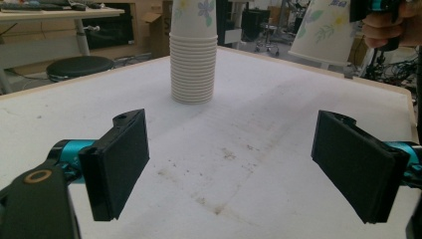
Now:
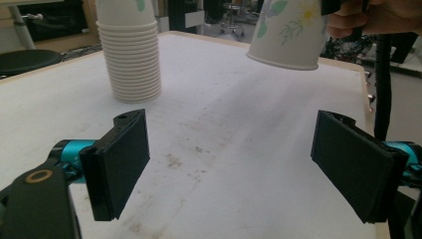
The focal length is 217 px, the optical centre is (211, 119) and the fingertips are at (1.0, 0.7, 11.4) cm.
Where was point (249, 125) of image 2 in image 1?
[293, 132]
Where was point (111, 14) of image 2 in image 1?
[184, 27]
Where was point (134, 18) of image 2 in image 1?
[202, 32]
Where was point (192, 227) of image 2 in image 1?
[248, 207]
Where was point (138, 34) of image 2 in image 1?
[203, 45]
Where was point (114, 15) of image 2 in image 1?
[186, 28]
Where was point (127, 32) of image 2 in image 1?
[194, 43]
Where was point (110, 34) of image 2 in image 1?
[180, 44]
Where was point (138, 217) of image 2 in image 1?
[203, 193]
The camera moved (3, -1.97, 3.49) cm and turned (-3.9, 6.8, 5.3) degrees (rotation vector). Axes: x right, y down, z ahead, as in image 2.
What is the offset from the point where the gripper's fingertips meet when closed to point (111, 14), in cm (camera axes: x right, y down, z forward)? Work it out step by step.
In image 1: (184, 27)
Lens distortion: small
Corrected for the turn = (184, 27) rotated by (3.9, -6.8, -5.3) degrees = (146, 11)
Shift in x = 146 − 111 = 35 px
Pixels from centre = 146 − 211 = -65 px
Depth = (focal length × move right − pixels from centre × move ahead) ÷ shift = (217 × 3 − (-65) × 3.49) ÷ 35 = (651 − (-226.85)) ÷ 35 = 877.85 ÷ 35 = 25.1 cm
Right of the camera ≈ -11.6 cm
Down from the camera ≈ -12.3 cm
Offset = (right, down, depth) − fingertips = (-11.6, -12.3, 25.1) − (1.0, 0.7, 11.4) = (-12.6, -13.0, 13.7) cm
Would the fingertips close on that exact spot? no
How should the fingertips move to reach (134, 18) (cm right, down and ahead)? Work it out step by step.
In image 1: (202, 32)
Lens distortion: small
Corrected for the turn = (202, 32) rotated by (3.9, -6.8, -5.3) degrees = (166, 15)
Shift in x = 166 − 134 = 32 px
Pixels from centre = 166 − 211 = -45 px
Depth = (focal length × move right − pixels from centre × move ahead) ÷ shift = (217 × 3 − (-45) × 3.49) ÷ 32 = (651 − (-157.05)) ÷ 32 = 808.05 ÷ 32 = 25.3 cm
Right of the camera = (x − centre x) × depth ÷ focal length = (134 − 211) × 25.3 ÷ 217 = -9.0 cm
Down from the camera = (y − centre y) × depth ÷ focal length = (18 − 119) × 25.3 ÷ 217 = -11.8 cm
Offset = (right, down, depth) − fingertips = (-9.0, -11.8, 25.3) − (1.0, 0.7, 11.4) = (-10.0, -12.5, 13.9) cm
Would the fingertips close on that exact spot? no
